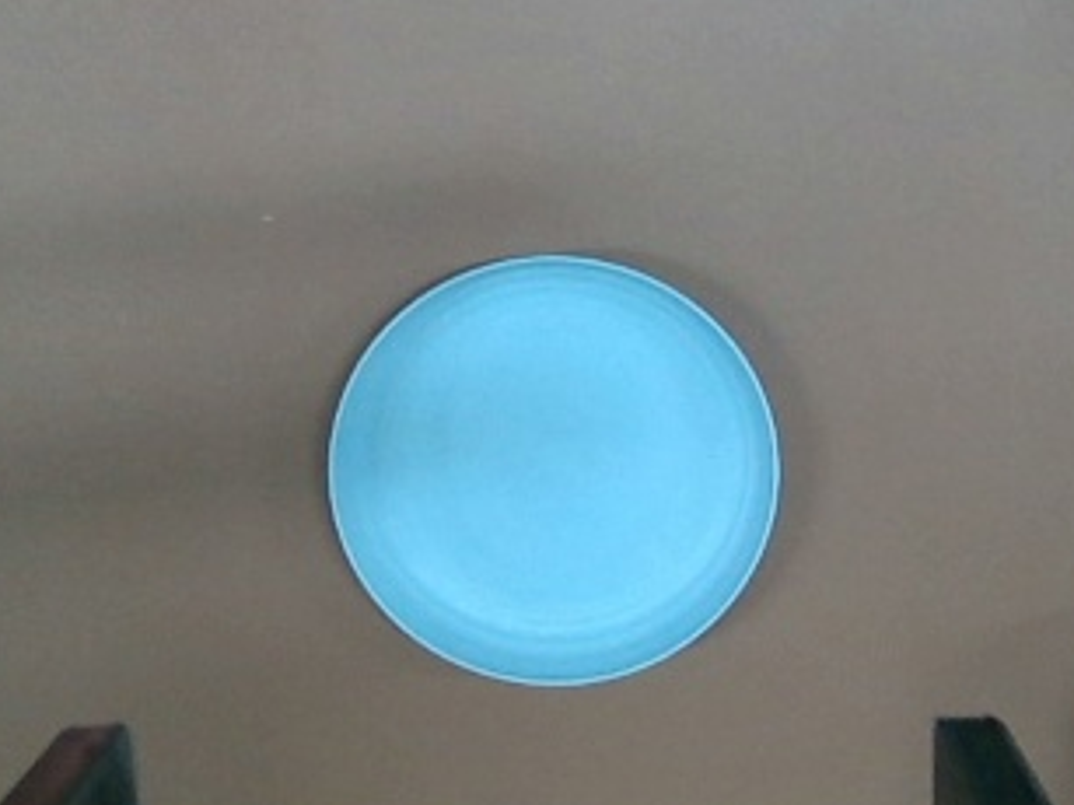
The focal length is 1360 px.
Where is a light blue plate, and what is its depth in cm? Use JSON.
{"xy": [554, 470], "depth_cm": 62.3}
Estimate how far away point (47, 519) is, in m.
0.626
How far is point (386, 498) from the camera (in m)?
0.622
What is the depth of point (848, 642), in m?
0.642
